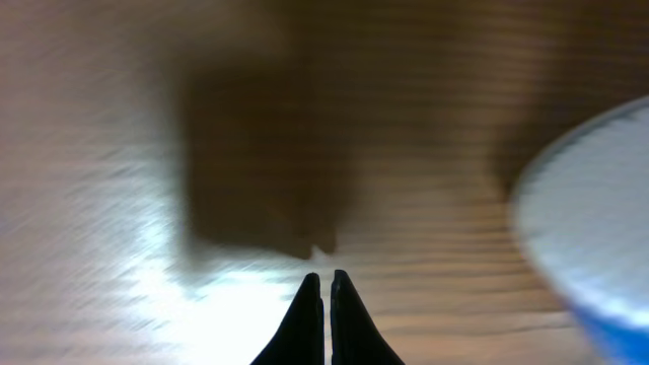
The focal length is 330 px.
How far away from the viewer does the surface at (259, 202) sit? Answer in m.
approximately 0.101 meters

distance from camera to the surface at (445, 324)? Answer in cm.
approximately 12.8 centimeters

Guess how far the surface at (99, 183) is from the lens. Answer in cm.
approximately 9.1 centimeters

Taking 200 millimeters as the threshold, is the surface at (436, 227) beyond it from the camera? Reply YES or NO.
NO

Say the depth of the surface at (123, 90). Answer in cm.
approximately 8.6 centimeters

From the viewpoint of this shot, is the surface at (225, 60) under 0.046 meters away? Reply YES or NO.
NO

